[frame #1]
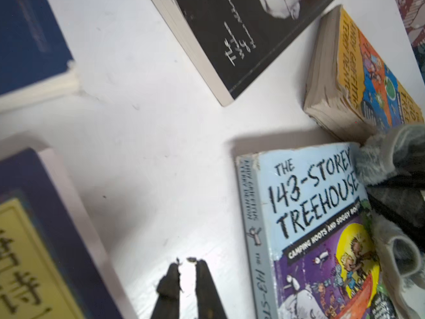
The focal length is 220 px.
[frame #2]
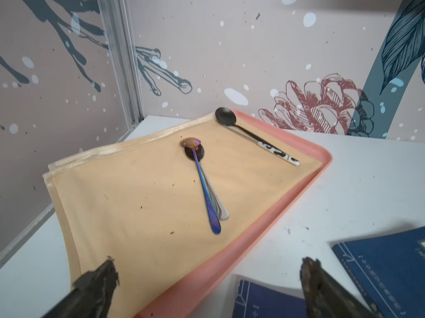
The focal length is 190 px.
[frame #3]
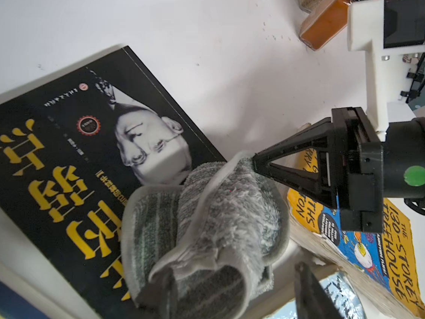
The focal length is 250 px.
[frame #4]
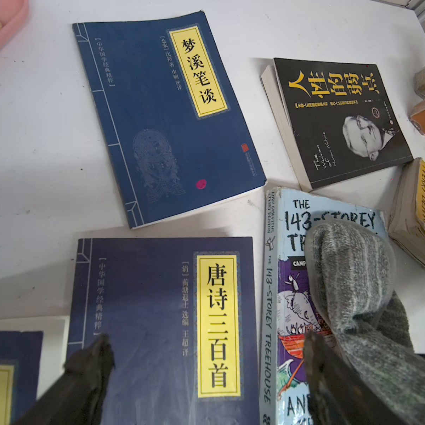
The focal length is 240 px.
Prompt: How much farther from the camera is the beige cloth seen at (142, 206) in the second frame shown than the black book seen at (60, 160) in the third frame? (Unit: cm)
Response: 6.6 cm

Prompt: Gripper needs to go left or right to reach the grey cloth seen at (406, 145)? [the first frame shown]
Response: right

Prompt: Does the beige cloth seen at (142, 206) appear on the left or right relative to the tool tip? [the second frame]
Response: left

